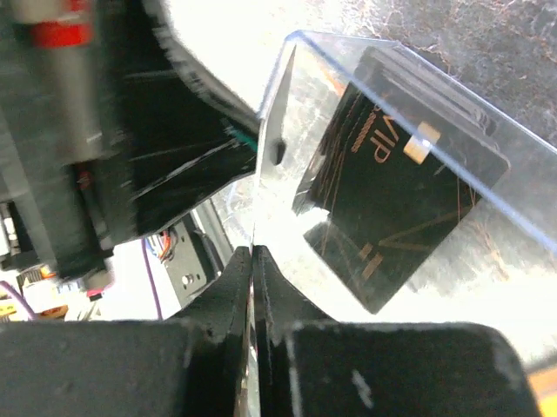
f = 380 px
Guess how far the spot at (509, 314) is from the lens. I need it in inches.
6.3 inches.
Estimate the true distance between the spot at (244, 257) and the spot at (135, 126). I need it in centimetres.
5.5 centimetres.
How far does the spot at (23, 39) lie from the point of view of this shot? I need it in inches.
2.3 inches.
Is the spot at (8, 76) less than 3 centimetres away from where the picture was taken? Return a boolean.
False
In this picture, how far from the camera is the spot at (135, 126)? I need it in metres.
0.111 metres.
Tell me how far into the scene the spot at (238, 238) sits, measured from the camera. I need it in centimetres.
31.1 centimetres.
